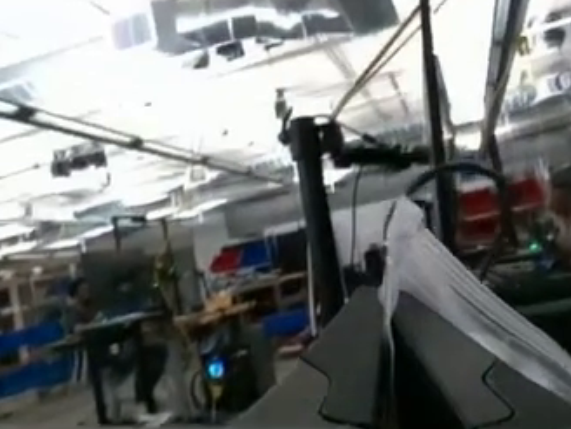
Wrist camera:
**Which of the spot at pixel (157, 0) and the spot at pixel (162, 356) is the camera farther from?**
The spot at pixel (162, 356)

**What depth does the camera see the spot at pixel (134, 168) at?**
5.45m

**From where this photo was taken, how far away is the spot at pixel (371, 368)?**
0.07m

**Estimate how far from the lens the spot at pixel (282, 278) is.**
5.37m

